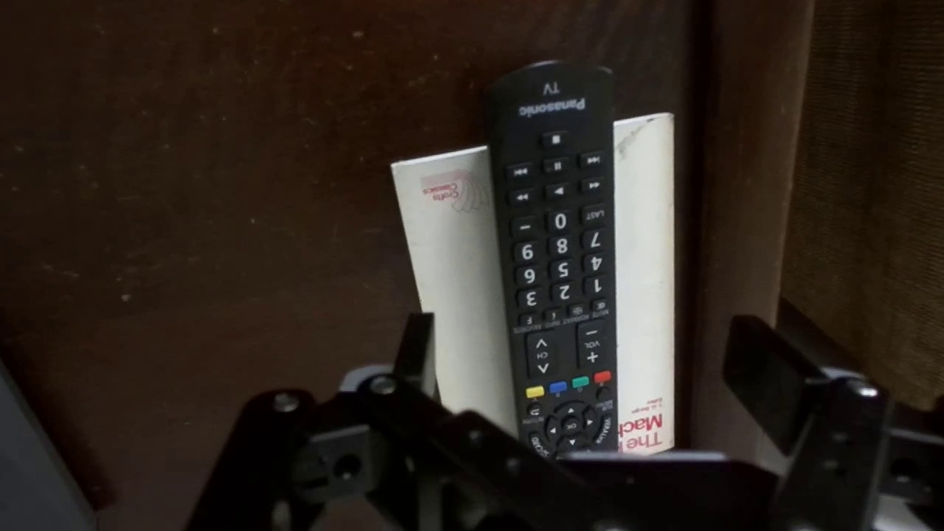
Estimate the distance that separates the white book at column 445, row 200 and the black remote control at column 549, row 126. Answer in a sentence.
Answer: It's about 0.054 m.
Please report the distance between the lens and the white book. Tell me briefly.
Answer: Maybe 0.228 m.
